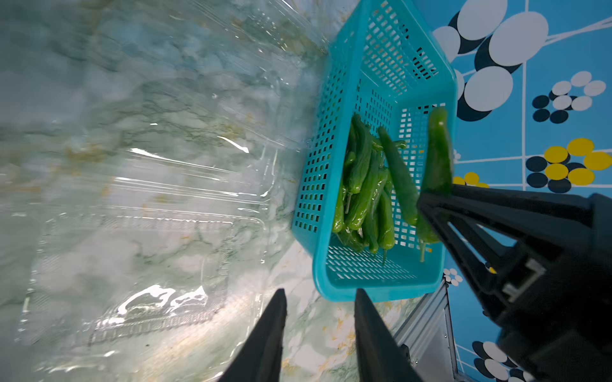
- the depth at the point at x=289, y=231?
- It's about 28.1 centimeters away.
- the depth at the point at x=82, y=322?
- It's about 16.6 centimeters away.
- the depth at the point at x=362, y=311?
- It's about 8.0 centimeters away.
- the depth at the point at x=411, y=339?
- It's about 45.8 centimeters away.
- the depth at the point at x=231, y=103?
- It's about 23.7 centimeters away.
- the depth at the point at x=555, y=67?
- It's about 34.4 centimeters away.
